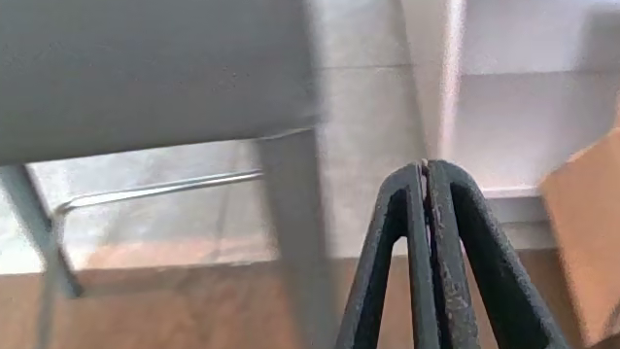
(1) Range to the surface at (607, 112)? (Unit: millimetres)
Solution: It's roughly 1034 millimetres from the lens.
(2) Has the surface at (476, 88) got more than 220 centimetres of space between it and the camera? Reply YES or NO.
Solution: NO.
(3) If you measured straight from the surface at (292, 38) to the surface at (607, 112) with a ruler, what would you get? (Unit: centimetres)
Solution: 87.3 centimetres
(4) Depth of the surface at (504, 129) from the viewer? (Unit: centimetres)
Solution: Looks like 102.6 centimetres.
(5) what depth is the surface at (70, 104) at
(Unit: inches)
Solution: The depth is 13.5 inches.
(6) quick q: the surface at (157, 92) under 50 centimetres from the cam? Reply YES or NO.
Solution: YES.
